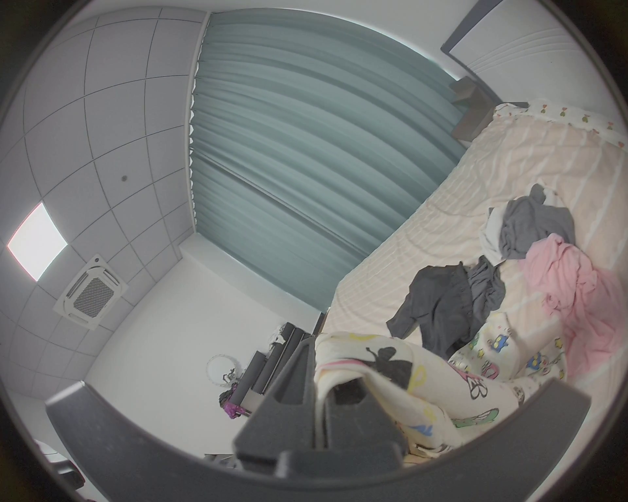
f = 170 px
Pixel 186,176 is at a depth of 198.0 cm.
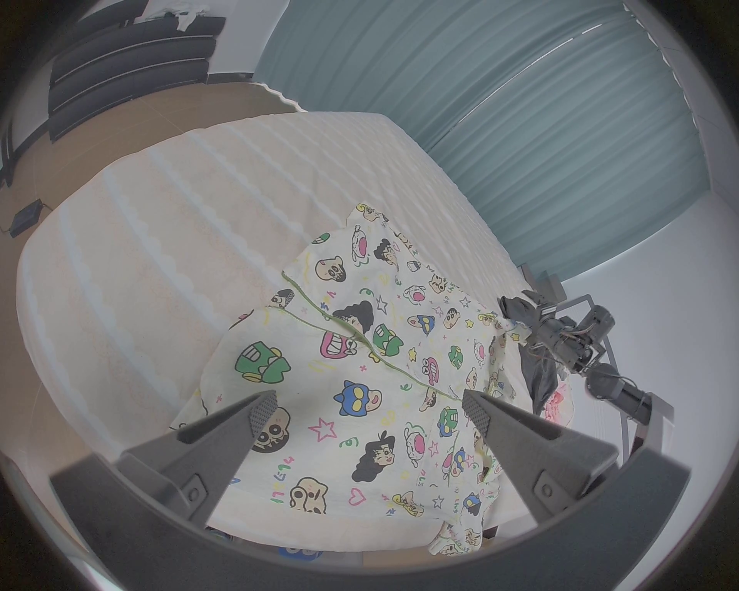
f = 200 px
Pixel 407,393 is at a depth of 24.6 cm.
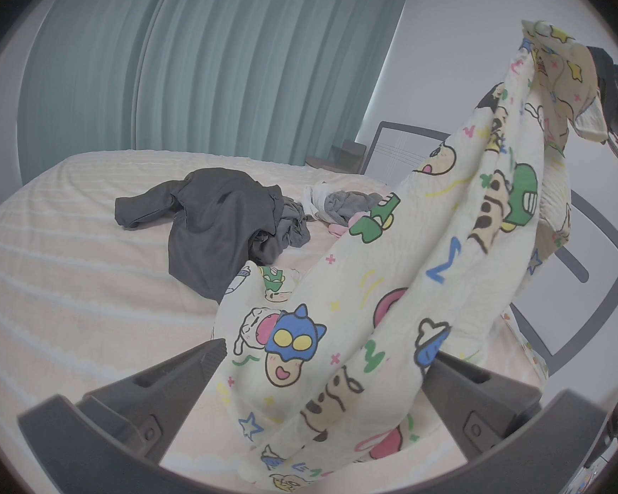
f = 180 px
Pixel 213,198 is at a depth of 30.1 cm.
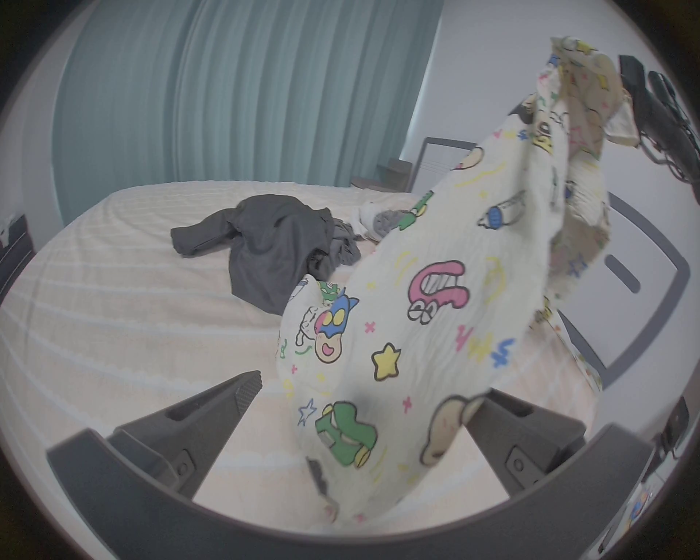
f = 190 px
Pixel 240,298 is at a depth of 27.4 cm.
